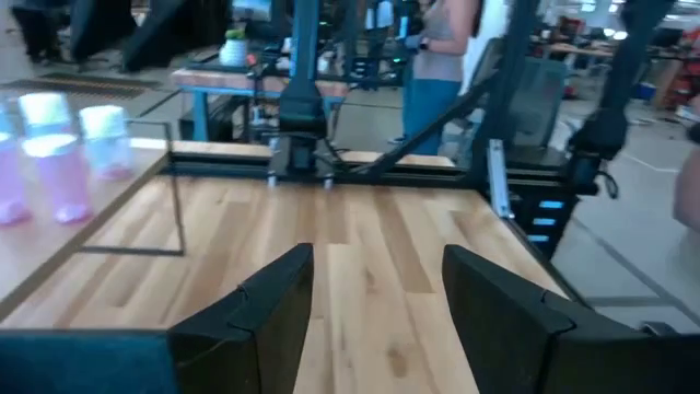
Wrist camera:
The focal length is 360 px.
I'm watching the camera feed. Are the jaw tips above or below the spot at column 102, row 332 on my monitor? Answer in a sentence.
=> In the photo, the jaw tips are above the spot at column 102, row 332.
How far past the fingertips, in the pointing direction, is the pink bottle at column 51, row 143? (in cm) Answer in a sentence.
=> Ignoring sideways offset, the pink bottle at column 51, row 143 is ahead of the fingertips along the gripper's axis by 13.7cm.
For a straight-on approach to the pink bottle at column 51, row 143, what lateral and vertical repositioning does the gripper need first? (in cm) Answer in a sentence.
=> You point straight at the pink bottle at column 51, row 143 after moving 21.2cm left and 1.0cm up.
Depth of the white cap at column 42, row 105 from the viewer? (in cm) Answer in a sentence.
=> The white cap at column 42, row 105 appears at a camera distance of 32.3cm.
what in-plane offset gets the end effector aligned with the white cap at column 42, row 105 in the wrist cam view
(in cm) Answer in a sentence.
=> Depth aside, aligning with the white cap at column 42, row 105 needs a move of 29.7cm left and 2.7cm up.
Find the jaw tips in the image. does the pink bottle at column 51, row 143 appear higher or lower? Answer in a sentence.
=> The pink bottle at column 51, row 143 is higher in the image.
